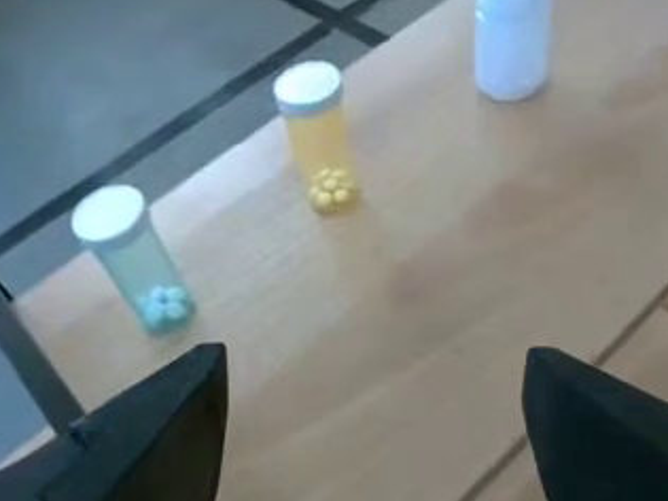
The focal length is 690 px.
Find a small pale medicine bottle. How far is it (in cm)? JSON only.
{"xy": [113, 221], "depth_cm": 23.4}
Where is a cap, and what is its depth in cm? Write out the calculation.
Location: (310, 81)
Endpoints: (274, 89), (340, 89)
Size in pixels = 340 − 274 = 66 px
True size ≈ 2.6 cm
Distance from the camera = focal length × true size ÷ size in pixels = 690 × 2.6 ÷ 66 = 27.2 cm
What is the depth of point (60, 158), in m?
1.99
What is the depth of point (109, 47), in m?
2.31
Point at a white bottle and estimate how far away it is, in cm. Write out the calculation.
Location: (514, 7)
Endpoints: (476, 25), (550, 25)
Size in pixels = 550 − 476 = 74 px
True size ≈ 3.2 cm
Distance from the camera = focal length × true size ÷ size in pixels = 690 × 3.2 ÷ 74 = 29.8 cm
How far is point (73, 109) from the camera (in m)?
2.13
